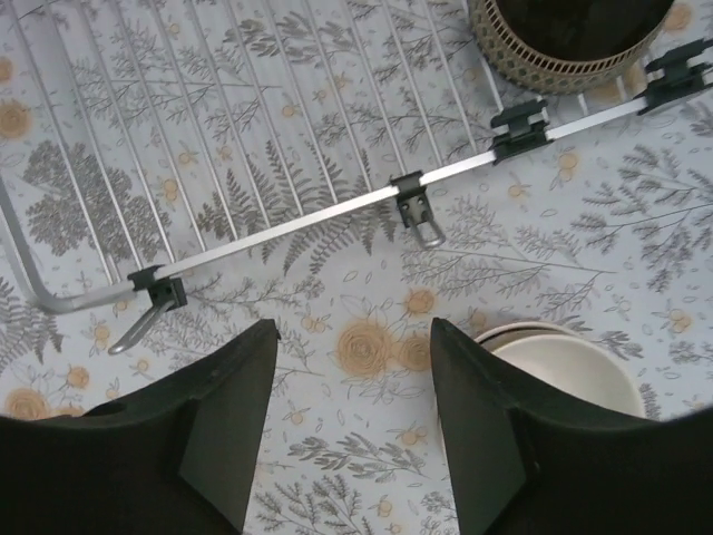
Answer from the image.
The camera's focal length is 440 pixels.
Is the dish rack at (524, 123) at a distance of less than 30 cm from the tips of the gripper fingers? Reply YES or NO. YES.
